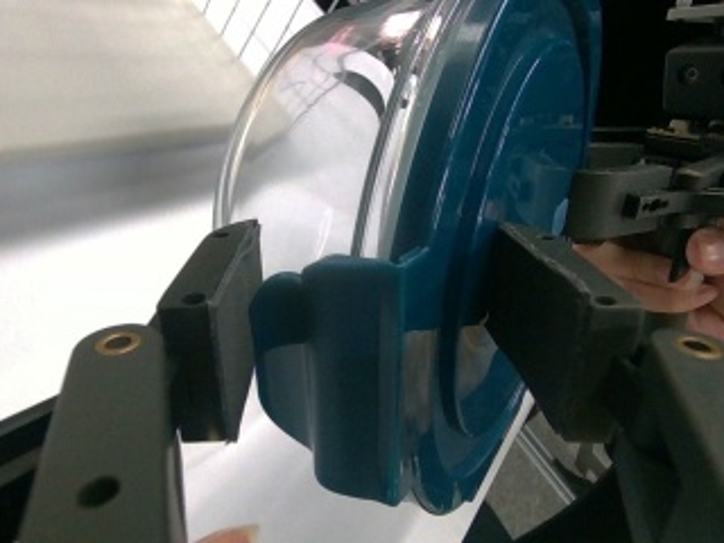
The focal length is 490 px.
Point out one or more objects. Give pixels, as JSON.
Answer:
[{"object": "clear bowl", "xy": [320, 136]}]

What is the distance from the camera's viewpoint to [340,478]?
0.098 metres

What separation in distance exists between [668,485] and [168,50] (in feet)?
1.262

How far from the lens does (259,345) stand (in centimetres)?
10.1

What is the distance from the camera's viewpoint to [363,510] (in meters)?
0.250

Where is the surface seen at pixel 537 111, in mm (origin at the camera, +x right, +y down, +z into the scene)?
(46, -42, 132)

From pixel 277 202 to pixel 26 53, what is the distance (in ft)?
0.796

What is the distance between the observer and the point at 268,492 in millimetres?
226

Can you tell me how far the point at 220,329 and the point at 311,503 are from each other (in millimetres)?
186

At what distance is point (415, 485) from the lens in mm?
111

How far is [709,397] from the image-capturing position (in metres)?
0.063

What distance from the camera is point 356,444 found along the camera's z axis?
9.5 centimetres

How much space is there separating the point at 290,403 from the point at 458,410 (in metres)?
0.041

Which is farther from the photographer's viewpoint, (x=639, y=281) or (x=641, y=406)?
(x=639, y=281)

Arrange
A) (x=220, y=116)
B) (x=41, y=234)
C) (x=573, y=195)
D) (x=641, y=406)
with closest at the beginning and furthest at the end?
(x=641, y=406)
(x=573, y=195)
(x=41, y=234)
(x=220, y=116)

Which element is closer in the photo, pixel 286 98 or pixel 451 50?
pixel 451 50

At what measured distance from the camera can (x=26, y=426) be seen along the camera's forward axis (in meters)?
0.069

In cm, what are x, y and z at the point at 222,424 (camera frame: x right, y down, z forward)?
(-2.4, 2.6, 8.2)
